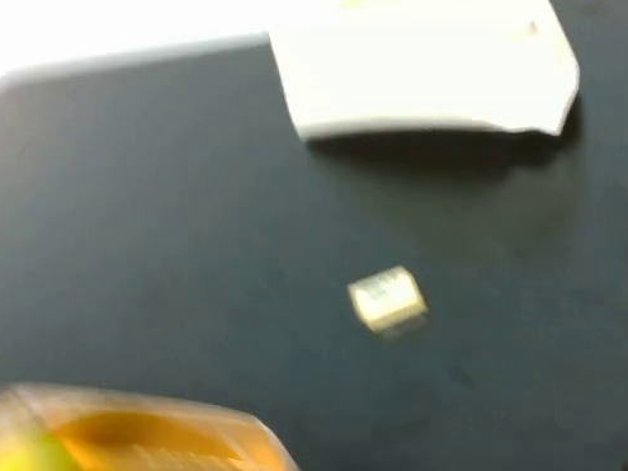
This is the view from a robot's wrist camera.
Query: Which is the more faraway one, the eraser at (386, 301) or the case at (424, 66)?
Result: The case.
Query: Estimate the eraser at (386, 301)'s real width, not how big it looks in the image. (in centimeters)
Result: 3.8 cm.
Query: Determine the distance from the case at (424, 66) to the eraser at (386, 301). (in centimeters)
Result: 18.9 cm.
